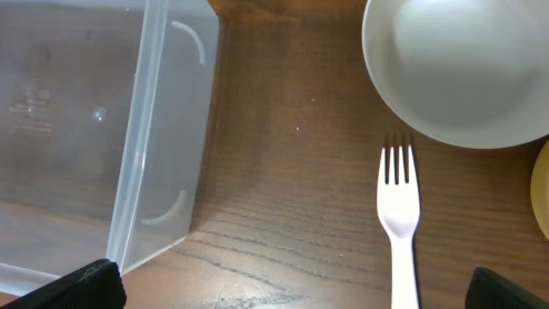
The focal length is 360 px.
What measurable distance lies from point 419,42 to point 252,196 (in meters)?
0.146

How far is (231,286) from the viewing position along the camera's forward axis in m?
0.244

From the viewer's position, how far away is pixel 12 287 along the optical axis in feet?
0.918

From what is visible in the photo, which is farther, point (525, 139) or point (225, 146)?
point (225, 146)

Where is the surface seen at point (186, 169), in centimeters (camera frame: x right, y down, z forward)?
(-5.9, 1.0, 24.6)

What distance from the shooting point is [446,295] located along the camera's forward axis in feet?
0.705

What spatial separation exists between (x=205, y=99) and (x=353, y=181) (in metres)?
0.115

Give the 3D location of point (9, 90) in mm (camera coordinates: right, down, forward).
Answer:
(-207, -50, 288)

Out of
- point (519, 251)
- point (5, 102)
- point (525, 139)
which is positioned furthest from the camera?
point (5, 102)

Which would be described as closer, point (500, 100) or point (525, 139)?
point (525, 139)

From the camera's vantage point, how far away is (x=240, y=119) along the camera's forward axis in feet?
0.818

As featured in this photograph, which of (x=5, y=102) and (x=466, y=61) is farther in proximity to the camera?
(x=5, y=102)

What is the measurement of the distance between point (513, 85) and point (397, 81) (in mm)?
68

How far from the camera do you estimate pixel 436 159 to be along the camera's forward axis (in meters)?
0.221

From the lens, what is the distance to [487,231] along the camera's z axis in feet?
0.696

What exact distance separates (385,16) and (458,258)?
0.153 meters

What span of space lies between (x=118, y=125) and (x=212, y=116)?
0.072 metres

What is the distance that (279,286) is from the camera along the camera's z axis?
0.237 metres

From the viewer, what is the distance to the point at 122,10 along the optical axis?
27.1 cm

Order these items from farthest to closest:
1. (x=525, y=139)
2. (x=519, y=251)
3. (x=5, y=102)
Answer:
(x=5, y=102)
(x=519, y=251)
(x=525, y=139)

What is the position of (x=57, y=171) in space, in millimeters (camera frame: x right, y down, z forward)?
(-163, 13, 276)

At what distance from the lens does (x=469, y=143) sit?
174mm

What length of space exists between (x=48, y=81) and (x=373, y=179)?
0.828 feet
